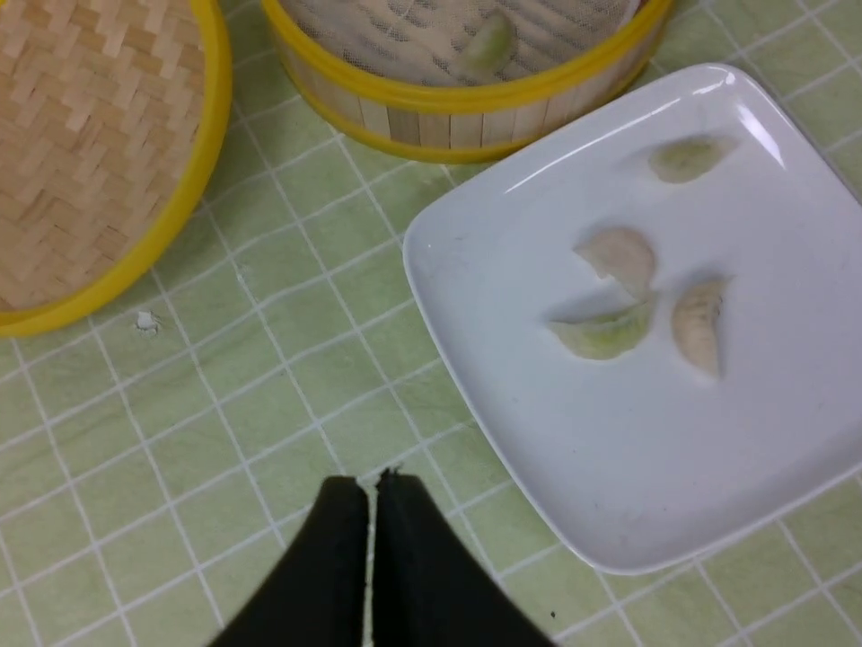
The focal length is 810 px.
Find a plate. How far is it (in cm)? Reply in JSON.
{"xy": [662, 456], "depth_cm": 43.3}
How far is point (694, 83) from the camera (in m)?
0.470
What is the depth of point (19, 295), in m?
0.473
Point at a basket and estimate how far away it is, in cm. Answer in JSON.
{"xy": [423, 122], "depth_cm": 45.9}
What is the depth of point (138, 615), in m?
0.448
